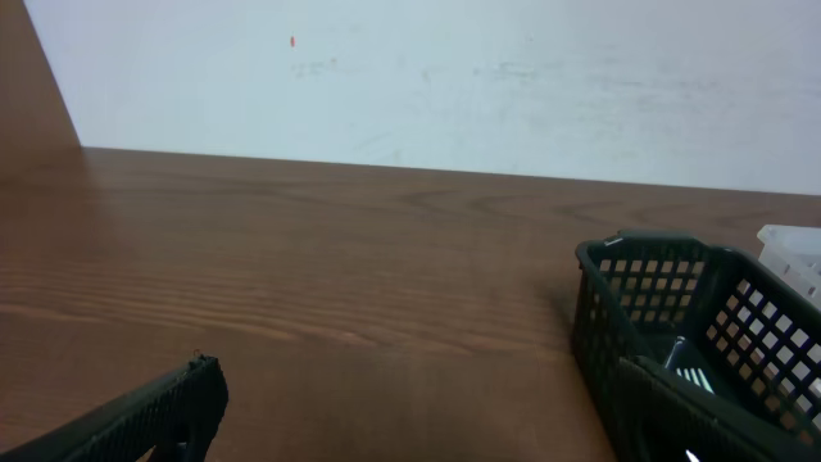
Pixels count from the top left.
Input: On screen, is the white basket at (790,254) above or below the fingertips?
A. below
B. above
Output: B
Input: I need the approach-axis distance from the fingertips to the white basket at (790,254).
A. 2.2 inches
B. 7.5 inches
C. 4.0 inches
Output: B
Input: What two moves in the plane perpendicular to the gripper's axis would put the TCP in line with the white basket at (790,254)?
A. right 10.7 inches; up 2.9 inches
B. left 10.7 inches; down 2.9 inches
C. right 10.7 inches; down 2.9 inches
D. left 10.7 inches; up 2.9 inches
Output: C
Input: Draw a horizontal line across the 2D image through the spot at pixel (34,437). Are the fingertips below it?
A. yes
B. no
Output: B
